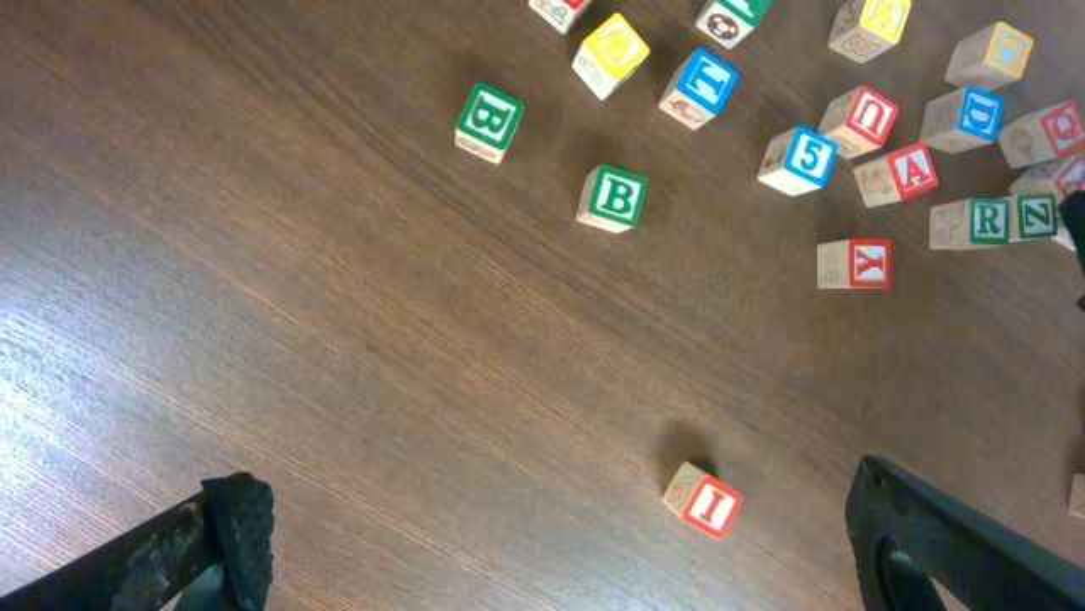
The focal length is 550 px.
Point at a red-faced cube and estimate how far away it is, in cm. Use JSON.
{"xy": [702, 501], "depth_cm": 32.8}
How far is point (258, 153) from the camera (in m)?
0.317
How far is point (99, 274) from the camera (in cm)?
30.4
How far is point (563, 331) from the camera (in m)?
0.345
